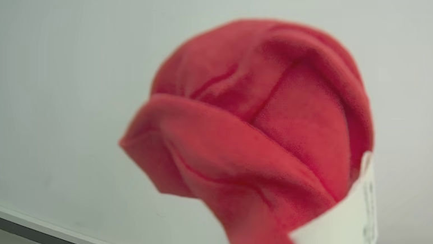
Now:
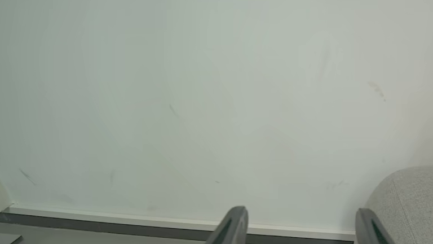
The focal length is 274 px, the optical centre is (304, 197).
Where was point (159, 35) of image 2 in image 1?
[140, 65]
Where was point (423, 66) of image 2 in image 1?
[381, 165]
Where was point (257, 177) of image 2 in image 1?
[203, 222]
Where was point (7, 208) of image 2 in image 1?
out of view
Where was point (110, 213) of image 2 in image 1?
[33, 218]
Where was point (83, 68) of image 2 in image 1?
[51, 69]
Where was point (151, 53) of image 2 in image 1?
[127, 78]
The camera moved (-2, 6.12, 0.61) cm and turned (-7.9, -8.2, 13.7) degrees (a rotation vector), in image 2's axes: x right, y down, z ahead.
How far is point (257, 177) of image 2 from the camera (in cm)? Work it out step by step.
Same point in image 1: (203, 222)
Lens distortion: small
Without the rotation = (203, 222) rotated by (7.9, 8.2, -13.7) degrees = (250, 202)
Parallax in y = 202 - 177 = 25 px
Pixels from centre = 202 - 197 = 5 px
Depth = (focal length * move down - pixels from centre * move ahead) / parallax = (274 * 6.12 - 5 * 0.61) / 25 = (1676.88 - 3.05) / 25 = 1673.83 / 25 = 67.0 cm
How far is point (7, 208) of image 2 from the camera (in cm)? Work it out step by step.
Same point in image 1: out of view, so can't triangulate
Depth by eye ~ 77.4 cm
